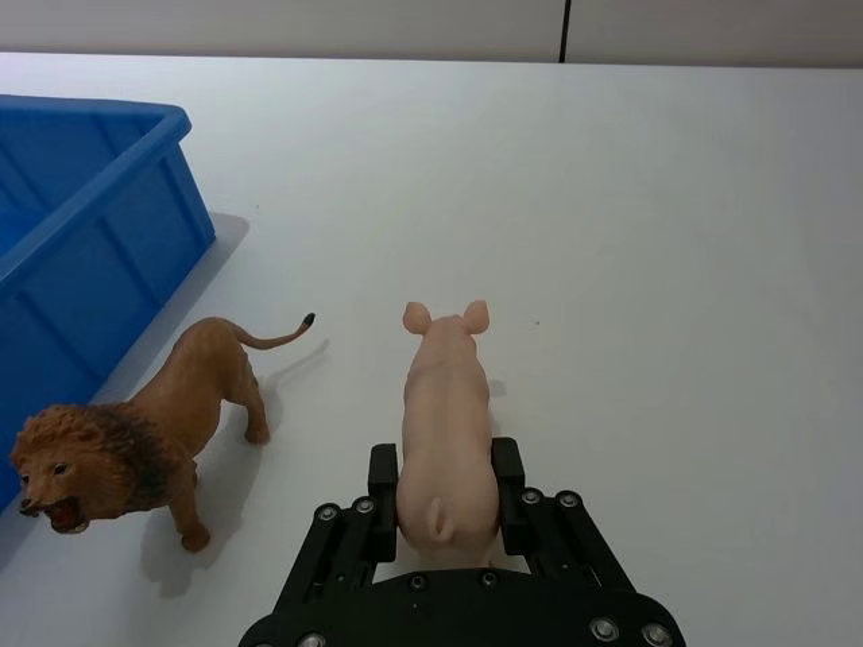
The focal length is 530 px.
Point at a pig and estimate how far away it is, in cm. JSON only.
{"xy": [445, 405], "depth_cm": 16.2}
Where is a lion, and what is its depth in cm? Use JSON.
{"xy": [163, 433], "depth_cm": 15.7}
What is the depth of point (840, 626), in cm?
15.7
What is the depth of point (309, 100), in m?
0.413
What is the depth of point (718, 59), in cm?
40.7
